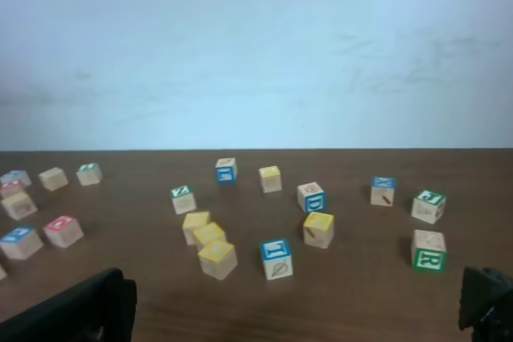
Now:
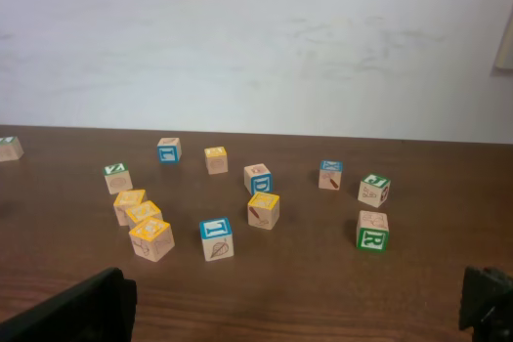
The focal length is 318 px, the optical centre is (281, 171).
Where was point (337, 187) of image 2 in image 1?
[390, 203]
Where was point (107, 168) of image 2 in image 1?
[174, 191]
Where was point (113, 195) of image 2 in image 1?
[180, 216]
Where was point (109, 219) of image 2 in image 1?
[178, 238]
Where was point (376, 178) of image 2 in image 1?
[430, 194]
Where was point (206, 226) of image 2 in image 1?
[266, 247]
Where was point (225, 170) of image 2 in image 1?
[279, 188]
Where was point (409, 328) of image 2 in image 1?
out of view
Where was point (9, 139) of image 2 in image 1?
[91, 165]
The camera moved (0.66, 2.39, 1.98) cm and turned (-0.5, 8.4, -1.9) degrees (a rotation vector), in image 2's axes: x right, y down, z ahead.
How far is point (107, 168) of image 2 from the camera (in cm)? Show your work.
In image 1: (174, 191)
Lens distortion: small
With the camera's turn undone = (174, 191) rotated by (0.5, -8.4, 1.9) degrees = (118, 185)
Parallax in y = 185 − 168 = 17 px
Pixels from centre = 185 − 171 = 14 px
Depth = (focal length × move down − pixels from centre × move ahead) / parallax = (318 × 2.39 − 14 × 1.98) / 17 = (760.02 − 27.72) / 17 = 732.3 / 17 = 43.1 cm
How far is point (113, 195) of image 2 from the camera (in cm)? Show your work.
In image 1: (180, 216)
Lens distortion: small
With the camera's turn undone = (180, 216) rotated by (0.5, -8.4, 1.9) degrees = (124, 211)
Parallax in y = 211 − 195 = 16 px
Pixels from centre = 211 − 171 = 40 px
Depth = (focal length × move down − pixels from centre × move ahead) / parallax = (318 × 2.39 − 40 × 1.98) / 16 = (760.02 − 79.2) / 16 = 680.82 / 16 = 42.6 cm
